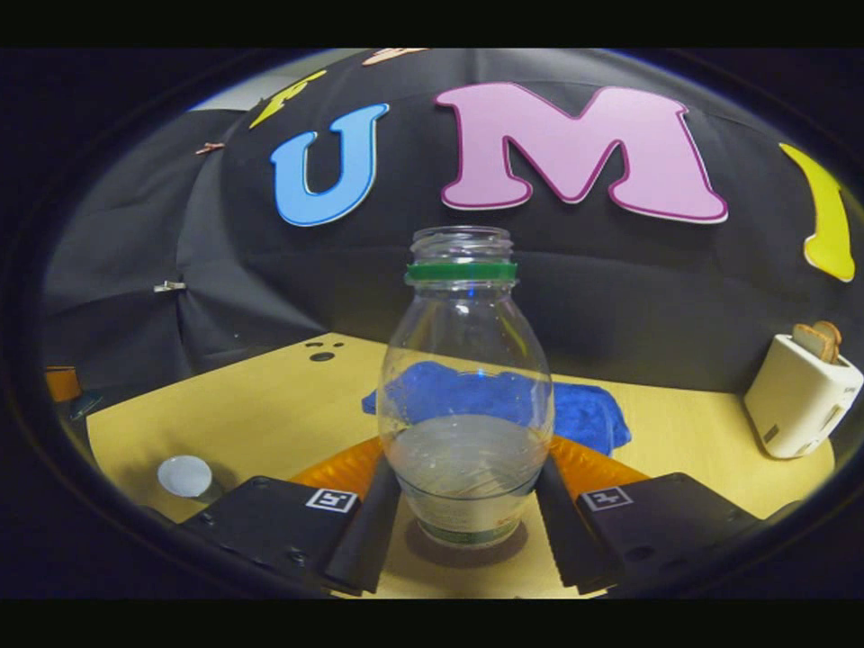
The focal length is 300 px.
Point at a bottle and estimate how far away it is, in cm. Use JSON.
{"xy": [466, 412], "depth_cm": 8.7}
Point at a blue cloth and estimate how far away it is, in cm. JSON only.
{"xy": [434, 392], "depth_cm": 8.7}
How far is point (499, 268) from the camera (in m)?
0.084
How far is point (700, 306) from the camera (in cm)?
31.6
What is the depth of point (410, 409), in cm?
9.0
